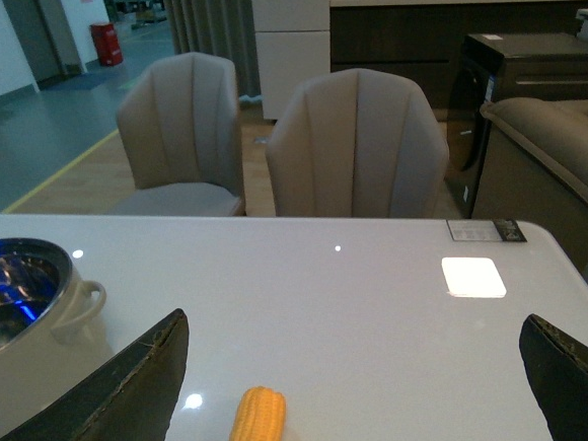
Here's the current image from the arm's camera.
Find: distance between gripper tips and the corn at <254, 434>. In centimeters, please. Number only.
33.4
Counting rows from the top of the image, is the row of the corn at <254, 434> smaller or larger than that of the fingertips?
Larger.
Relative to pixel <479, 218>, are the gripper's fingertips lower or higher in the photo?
Lower.
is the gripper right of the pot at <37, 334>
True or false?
True.
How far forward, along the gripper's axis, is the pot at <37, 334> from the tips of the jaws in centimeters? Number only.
20.8
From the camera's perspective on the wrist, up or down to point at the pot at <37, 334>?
down
